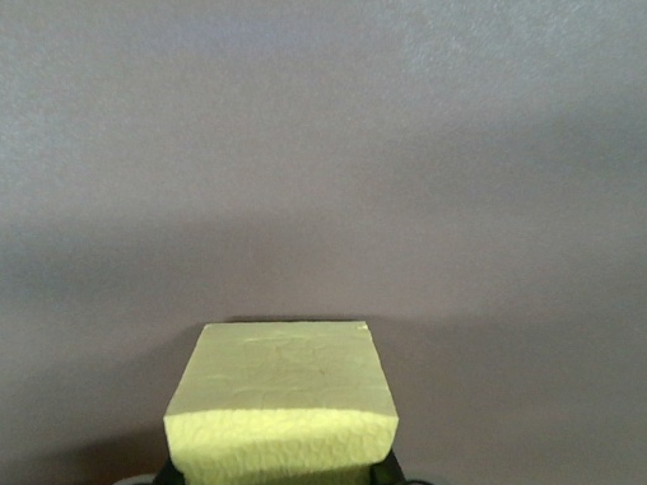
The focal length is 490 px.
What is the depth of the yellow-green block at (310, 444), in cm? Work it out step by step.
Physical size ~ 5.5 cm
Edge pixels: (168, 444), (391, 444)
Apparent size = 391 - 168 = 223 px
Distance = focal length * physical size / apparent size = 490 * 5.5 / 223 = 12.1 cm
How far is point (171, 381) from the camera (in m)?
0.193
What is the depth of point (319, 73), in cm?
16.6
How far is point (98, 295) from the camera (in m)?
0.184
